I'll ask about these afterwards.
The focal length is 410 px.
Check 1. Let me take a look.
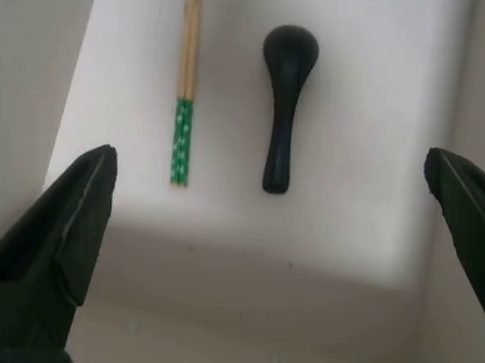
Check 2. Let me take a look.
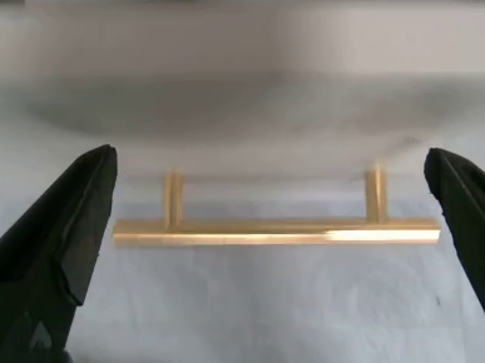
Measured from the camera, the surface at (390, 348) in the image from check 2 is 61.1 cm away.
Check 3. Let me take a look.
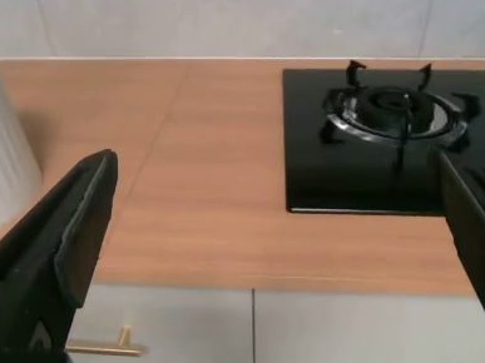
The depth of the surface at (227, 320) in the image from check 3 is 47.7 cm.
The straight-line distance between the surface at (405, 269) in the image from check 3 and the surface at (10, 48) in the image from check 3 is 91.9 cm.
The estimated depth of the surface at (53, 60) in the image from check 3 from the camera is 86.0 cm.
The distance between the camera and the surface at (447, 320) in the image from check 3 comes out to 45.7 cm.
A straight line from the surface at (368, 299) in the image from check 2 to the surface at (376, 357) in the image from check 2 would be 8.2 cm long.
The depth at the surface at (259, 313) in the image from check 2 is 63.2 cm.
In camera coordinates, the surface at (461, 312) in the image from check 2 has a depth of 62.6 cm.
